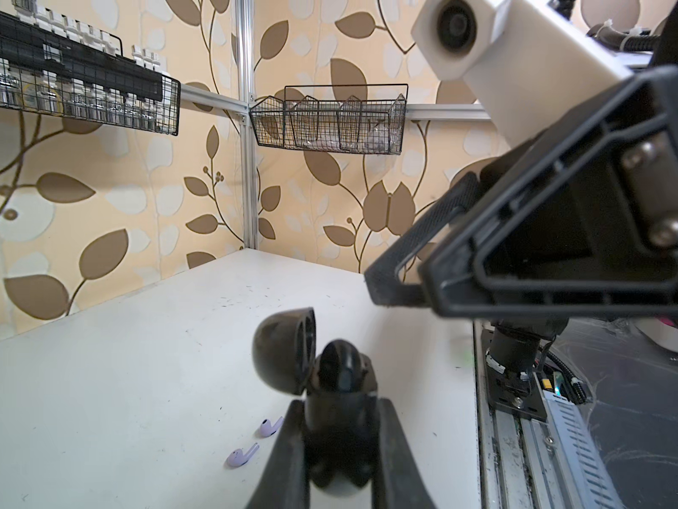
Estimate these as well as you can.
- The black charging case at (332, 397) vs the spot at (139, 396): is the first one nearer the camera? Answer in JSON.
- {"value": true}
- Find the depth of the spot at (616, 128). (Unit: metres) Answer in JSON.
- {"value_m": 0.077}
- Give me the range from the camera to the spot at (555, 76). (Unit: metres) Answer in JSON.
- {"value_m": 0.110}
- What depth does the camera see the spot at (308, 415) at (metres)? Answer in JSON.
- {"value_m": 0.071}
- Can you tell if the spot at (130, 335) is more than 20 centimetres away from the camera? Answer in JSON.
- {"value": true}
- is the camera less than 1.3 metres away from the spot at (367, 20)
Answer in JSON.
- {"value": true}
